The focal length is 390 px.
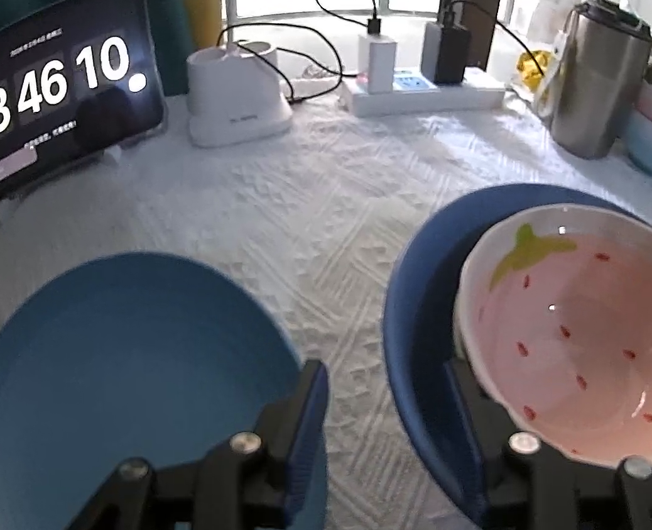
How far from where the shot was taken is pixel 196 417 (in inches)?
6.48

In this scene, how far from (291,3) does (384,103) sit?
1.686 m

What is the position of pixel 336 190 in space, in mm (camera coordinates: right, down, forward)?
(8, -56, 287)

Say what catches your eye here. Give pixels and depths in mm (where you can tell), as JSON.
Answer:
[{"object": "pink strawberry-pattern dish", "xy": [593, 336], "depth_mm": 146}, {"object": "tablet clock", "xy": [53, 97]}, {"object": "light blue plate", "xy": [134, 405], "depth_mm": 168}, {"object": "dark blue bowl", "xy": [417, 310], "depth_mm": 127}, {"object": "power strip", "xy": [423, 97], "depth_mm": 366}]

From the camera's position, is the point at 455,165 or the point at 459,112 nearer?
the point at 455,165

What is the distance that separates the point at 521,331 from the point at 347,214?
0.492ft

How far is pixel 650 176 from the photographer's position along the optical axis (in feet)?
1.013

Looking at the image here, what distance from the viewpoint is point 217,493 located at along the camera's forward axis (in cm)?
6.5

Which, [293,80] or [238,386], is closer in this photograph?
[238,386]

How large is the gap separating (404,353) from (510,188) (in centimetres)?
10.0

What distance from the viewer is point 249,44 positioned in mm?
346

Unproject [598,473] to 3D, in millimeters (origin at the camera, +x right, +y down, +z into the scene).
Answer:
(58, 46, 59)

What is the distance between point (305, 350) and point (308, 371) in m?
0.090

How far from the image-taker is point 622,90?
0.259m

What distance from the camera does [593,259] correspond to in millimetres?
147

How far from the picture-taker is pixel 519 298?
0.504 ft

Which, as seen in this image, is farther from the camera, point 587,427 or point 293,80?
point 293,80

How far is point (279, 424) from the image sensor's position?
89 millimetres
